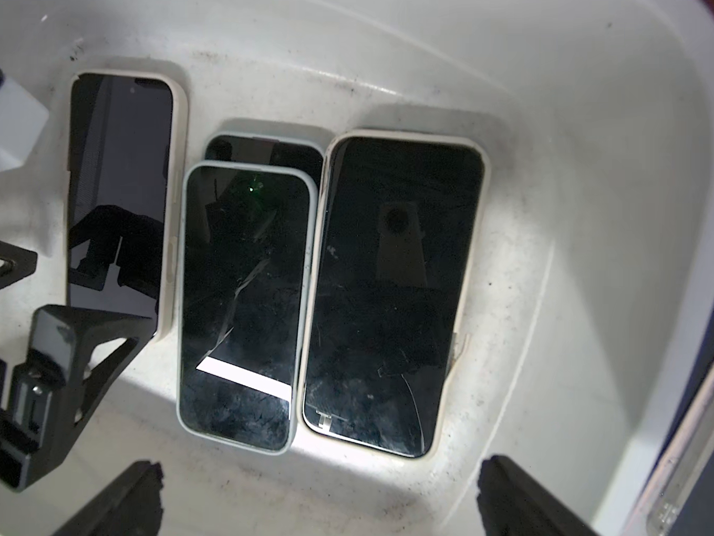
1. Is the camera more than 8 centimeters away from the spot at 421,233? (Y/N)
Y
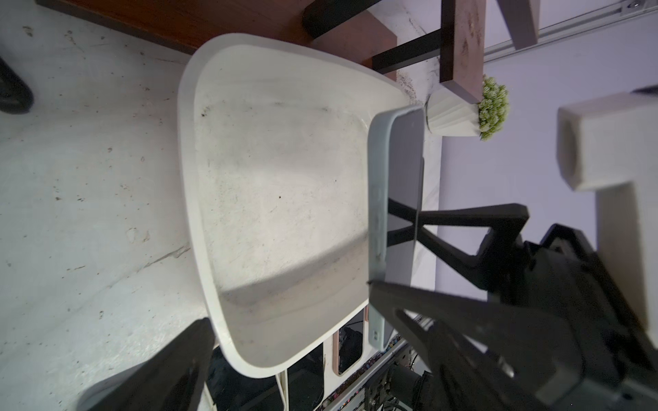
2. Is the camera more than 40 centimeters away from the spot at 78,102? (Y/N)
N
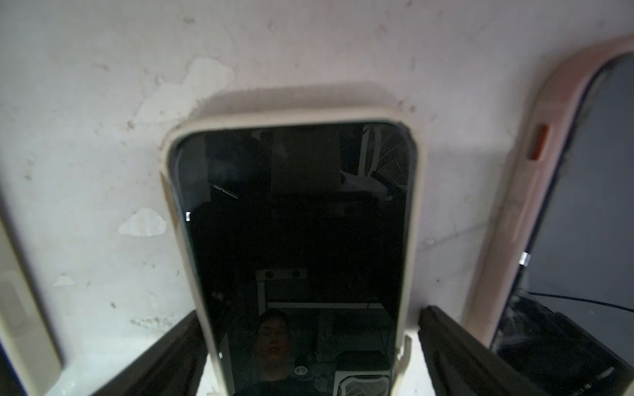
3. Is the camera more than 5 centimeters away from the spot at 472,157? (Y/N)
Y
